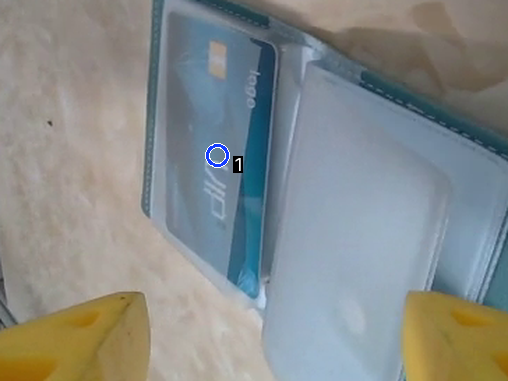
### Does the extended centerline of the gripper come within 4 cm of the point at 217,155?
yes

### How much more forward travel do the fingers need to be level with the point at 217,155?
about 8.6 cm

